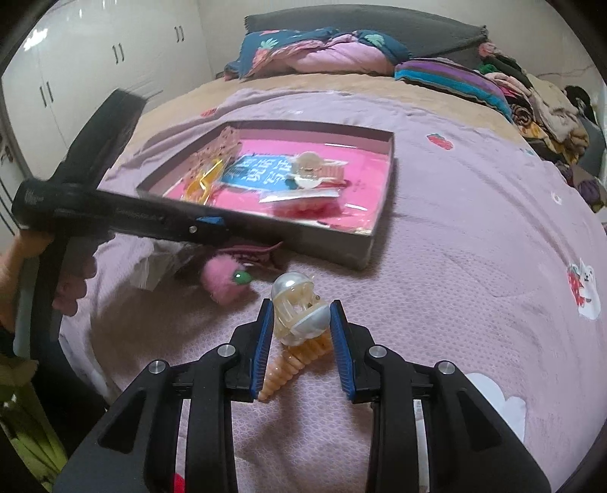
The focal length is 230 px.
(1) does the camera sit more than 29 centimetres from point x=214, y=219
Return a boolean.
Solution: false
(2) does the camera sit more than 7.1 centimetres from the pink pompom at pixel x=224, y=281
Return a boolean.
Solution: true
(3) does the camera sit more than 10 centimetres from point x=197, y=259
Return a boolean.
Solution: true
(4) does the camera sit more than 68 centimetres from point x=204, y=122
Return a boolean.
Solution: false
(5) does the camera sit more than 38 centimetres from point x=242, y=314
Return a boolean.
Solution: false
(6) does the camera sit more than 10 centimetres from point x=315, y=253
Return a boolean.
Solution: true
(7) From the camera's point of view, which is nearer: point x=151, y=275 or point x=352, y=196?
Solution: point x=151, y=275
